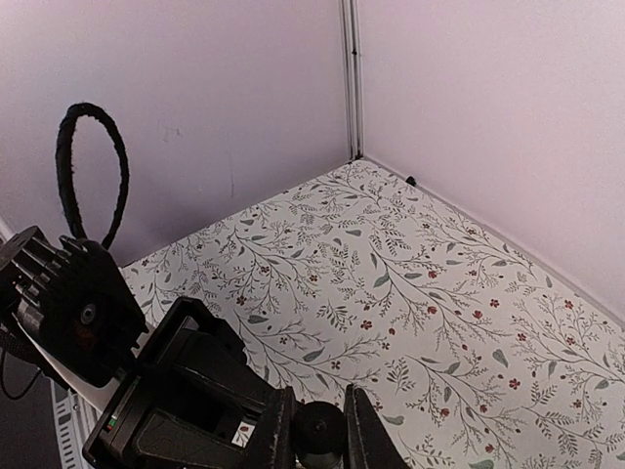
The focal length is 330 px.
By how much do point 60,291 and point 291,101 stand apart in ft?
2.390

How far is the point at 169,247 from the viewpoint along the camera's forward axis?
2.146ft

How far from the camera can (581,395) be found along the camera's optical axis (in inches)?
12.69

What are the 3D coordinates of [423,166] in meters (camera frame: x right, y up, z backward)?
(0.250, 0.150, -0.722)

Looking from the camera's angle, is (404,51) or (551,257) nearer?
(551,257)

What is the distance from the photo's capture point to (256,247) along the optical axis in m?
0.630

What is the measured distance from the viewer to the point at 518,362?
15.20 inches

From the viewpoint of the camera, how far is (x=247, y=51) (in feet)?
1.987

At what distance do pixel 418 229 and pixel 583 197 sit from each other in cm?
31.9

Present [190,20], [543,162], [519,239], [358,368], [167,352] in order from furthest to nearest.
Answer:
[519,239] → [190,20] → [543,162] → [358,368] → [167,352]

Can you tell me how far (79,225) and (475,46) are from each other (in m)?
0.611

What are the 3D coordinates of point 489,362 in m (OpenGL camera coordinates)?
(0.246, -0.182, -0.396)

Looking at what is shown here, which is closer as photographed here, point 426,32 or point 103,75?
point 103,75

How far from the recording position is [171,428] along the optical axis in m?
0.105

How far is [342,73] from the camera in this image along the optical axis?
758 millimetres

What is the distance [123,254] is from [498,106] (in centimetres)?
82.0

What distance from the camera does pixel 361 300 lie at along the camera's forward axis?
0.512 m

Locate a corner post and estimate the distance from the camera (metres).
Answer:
(350,78), 0.764 metres
